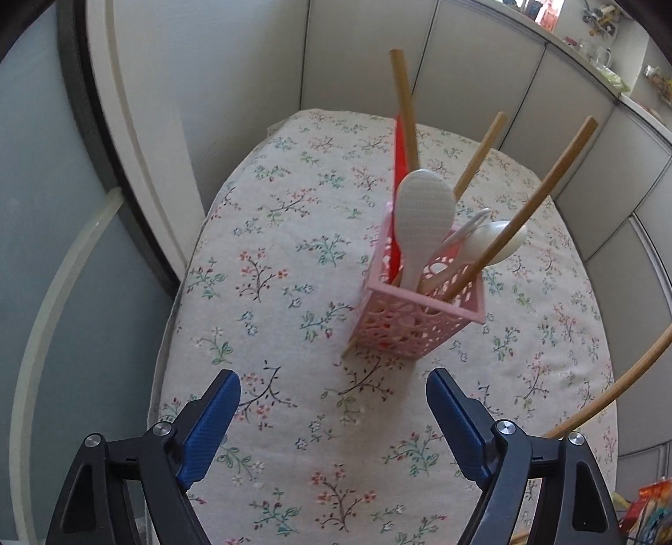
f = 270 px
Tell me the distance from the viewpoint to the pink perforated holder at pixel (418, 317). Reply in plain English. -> From the lens, the pink perforated holder at pixel (418, 317) is about 17.3 centimetres away.
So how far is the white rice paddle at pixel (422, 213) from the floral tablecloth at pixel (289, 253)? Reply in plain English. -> The real-world distance between the white rice paddle at pixel (422, 213) and the floral tablecloth at pixel (289, 253) is approximately 15.6 centimetres.
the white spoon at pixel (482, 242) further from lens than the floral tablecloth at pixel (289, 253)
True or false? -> false
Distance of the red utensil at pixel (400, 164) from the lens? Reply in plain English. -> The red utensil at pixel (400, 164) sits 17.3 centimetres from the camera.
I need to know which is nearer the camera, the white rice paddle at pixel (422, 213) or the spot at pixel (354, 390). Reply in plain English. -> Between the white rice paddle at pixel (422, 213) and the spot at pixel (354, 390), the lens is nearest to the white rice paddle at pixel (422, 213).
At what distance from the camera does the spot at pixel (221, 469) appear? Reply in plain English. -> Relative to the camera, the spot at pixel (221, 469) sits at a depth of 15.8 centimetres.
